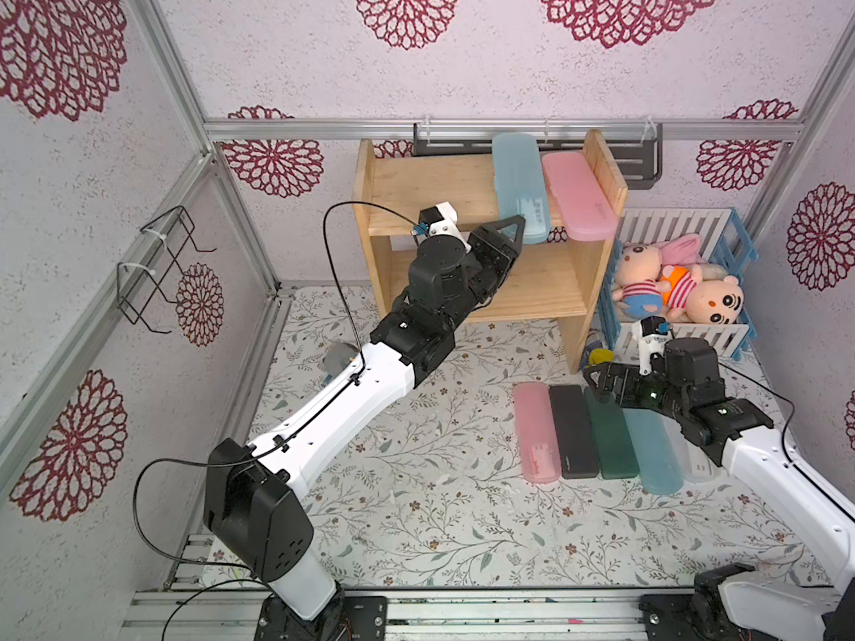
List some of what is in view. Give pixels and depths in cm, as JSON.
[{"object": "dark grey pencil case", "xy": [578, 439], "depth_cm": 94.3}, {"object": "cartoon boy plush doll", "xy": [686, 295], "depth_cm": 105.5}, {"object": "pink rabbit plush doll", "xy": [639, 293], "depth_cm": 105.9}]
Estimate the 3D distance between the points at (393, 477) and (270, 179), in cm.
69.4
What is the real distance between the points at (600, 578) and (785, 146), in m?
0.922
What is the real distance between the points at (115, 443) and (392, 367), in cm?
54.2
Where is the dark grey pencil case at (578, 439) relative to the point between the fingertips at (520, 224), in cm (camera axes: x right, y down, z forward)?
13.6, 37.2, 23.7
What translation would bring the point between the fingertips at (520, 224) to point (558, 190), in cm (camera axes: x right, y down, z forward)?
6.4, -6.6, 5.0
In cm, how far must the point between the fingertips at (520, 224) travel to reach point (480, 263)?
11.8
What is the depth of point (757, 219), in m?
1.108
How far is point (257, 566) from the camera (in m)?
0.447
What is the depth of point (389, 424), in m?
0.984
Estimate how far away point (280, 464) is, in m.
0.443
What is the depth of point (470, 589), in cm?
79.0
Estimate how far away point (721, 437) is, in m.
0.571
